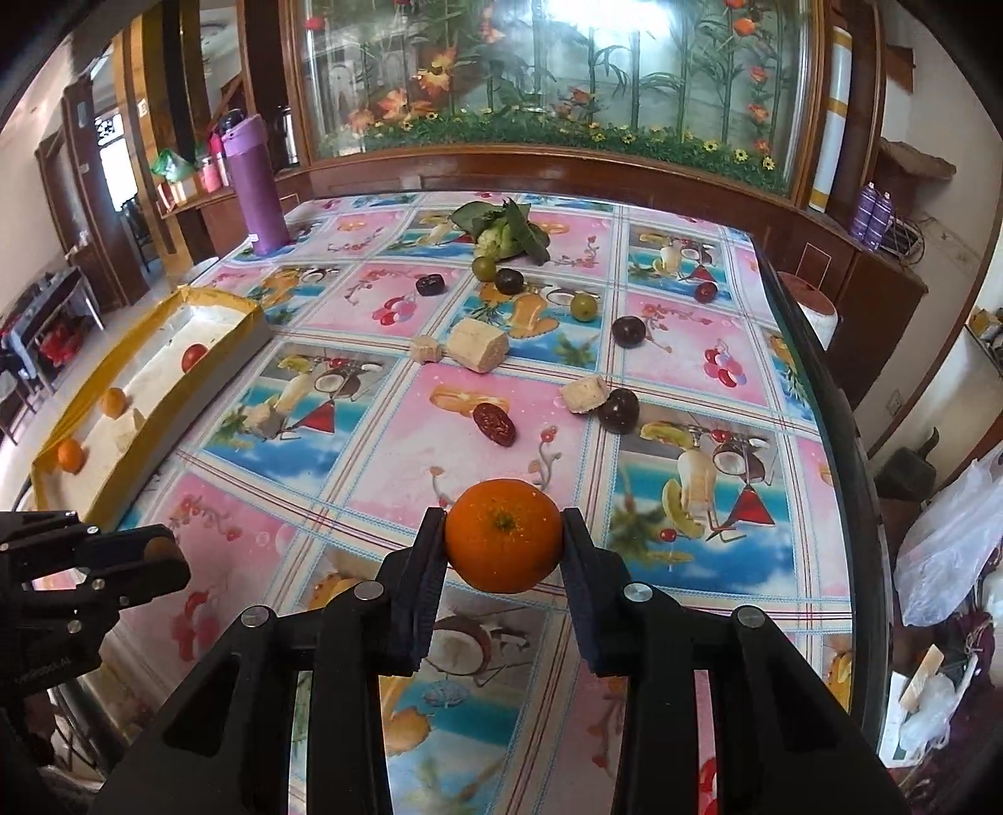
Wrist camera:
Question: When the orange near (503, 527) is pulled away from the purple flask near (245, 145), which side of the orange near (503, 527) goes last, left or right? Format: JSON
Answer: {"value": "left"}

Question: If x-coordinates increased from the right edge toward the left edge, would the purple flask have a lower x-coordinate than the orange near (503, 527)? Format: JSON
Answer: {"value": "no"}

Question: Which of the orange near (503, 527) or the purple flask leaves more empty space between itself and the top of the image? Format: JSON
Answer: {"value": "the orange"}

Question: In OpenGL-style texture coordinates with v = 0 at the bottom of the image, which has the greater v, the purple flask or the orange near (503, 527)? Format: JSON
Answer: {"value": "the purple flask"}

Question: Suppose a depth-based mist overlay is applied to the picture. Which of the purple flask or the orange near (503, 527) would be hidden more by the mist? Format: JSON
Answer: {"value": "the purple flask"}

